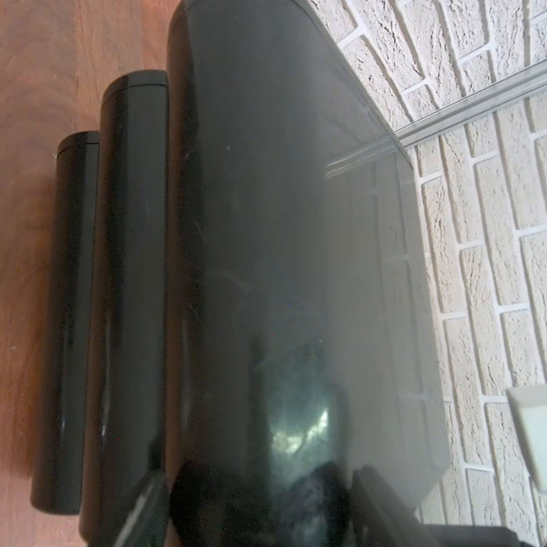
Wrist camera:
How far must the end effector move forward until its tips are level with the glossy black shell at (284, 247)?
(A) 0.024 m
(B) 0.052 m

A

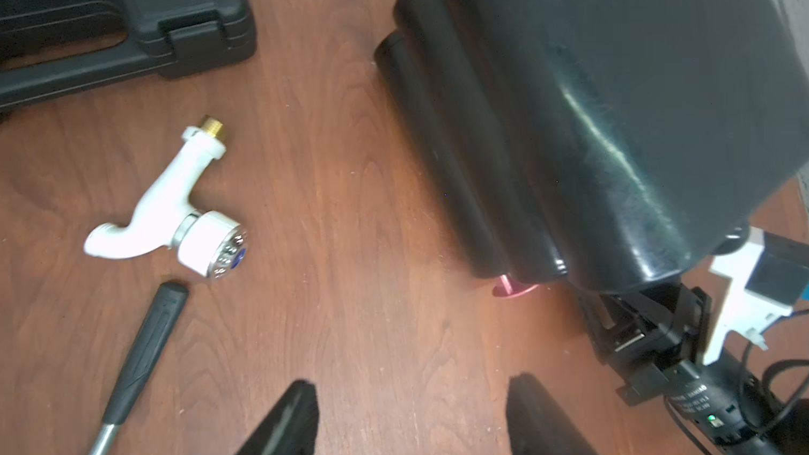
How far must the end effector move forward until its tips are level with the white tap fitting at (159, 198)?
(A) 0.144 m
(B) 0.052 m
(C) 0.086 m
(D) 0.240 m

A

